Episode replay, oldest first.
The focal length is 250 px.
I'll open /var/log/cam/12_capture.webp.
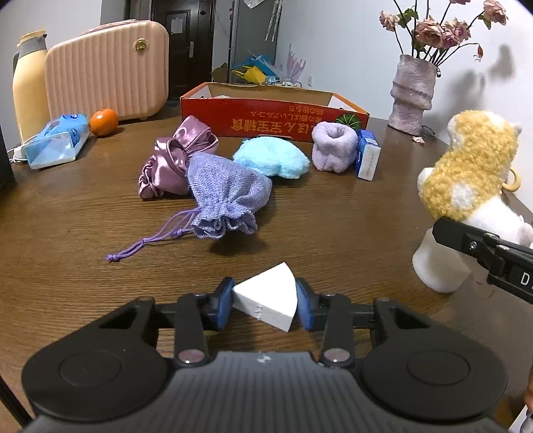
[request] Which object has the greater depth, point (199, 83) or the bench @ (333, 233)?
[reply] point (199, 83)
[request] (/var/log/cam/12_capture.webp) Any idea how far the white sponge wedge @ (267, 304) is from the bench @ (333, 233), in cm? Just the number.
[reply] 11.9
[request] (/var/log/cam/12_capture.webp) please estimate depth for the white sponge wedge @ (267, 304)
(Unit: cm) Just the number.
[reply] 13.7
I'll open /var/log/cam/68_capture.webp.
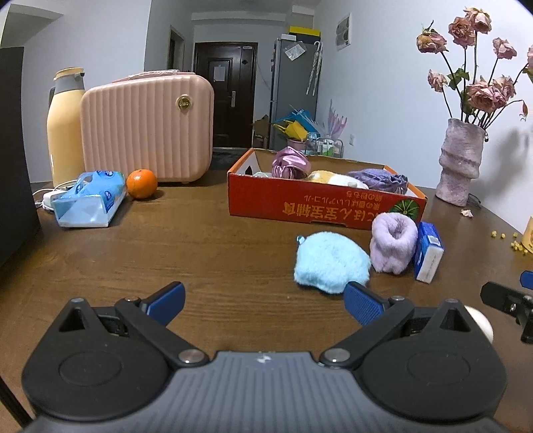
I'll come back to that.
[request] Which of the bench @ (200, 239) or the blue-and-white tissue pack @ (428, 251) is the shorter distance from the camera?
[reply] blue-and-white tissue pack
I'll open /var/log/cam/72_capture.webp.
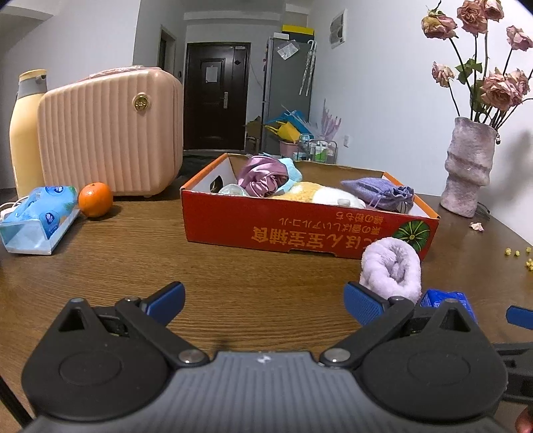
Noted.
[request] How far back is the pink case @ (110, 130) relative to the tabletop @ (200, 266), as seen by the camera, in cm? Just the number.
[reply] 7.8
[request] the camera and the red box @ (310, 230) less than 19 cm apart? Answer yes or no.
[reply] No
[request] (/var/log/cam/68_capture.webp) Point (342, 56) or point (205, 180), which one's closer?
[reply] point (205, 180)
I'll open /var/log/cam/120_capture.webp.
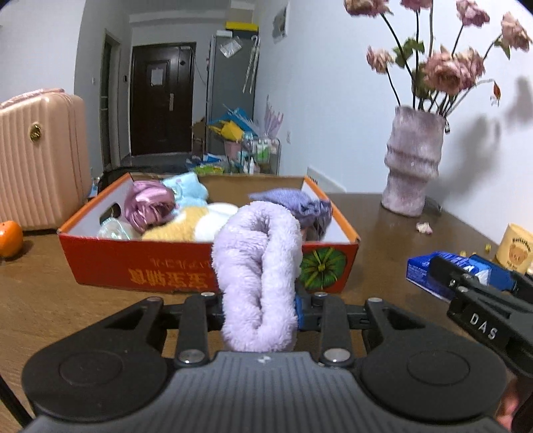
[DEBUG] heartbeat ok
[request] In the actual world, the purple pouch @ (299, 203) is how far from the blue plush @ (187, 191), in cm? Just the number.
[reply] 18.8
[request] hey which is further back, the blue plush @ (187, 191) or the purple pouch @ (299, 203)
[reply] blue plush
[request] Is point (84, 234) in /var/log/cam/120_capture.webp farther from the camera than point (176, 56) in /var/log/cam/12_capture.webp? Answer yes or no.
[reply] No
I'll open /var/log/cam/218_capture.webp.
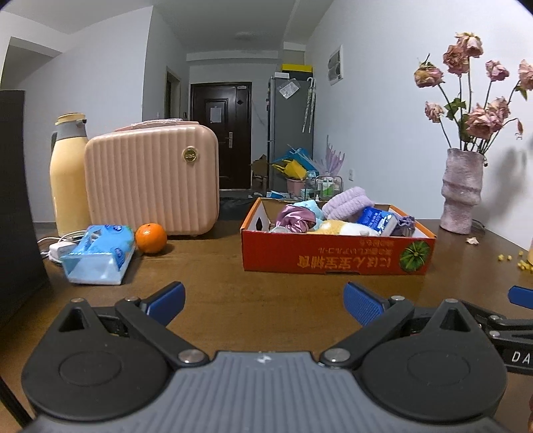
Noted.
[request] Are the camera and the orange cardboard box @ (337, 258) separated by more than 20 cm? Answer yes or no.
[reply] Yes
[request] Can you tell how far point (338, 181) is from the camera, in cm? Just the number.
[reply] 206.2
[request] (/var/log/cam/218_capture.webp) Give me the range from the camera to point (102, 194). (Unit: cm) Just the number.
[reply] 45.2
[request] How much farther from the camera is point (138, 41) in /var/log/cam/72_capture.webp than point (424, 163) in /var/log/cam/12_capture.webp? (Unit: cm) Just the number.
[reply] 145.7
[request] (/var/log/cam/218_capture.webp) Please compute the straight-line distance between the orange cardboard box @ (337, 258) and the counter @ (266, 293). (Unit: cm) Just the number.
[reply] 12.1
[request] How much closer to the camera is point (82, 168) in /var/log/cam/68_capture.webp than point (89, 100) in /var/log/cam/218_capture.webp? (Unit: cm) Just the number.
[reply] 162.0
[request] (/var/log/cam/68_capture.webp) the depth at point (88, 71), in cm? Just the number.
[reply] 190.0
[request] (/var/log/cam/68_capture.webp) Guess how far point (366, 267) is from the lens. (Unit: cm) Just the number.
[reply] 25.2
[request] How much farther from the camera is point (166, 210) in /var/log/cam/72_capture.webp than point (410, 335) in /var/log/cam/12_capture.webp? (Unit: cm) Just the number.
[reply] 32.3
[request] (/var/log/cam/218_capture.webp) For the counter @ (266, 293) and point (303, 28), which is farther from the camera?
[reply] point (303, 28)
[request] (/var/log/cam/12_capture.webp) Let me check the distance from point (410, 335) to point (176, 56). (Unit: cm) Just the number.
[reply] 497.4
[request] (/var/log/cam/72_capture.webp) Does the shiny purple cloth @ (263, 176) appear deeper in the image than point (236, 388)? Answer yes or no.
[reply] Yes
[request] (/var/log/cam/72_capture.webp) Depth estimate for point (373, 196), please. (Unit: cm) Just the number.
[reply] 35.6
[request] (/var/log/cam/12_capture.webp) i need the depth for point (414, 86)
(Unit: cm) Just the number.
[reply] 52.8
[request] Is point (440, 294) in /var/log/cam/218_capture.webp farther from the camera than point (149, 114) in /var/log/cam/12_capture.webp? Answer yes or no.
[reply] No
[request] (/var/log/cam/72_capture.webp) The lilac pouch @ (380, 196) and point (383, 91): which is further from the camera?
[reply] point (383, 91)
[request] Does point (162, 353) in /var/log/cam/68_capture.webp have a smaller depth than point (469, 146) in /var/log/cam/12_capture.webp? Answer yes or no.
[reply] Yes
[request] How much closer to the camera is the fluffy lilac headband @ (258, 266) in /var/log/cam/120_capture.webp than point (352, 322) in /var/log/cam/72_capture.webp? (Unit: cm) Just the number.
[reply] 8.1
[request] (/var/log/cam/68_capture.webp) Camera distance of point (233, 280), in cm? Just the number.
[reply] 26.0
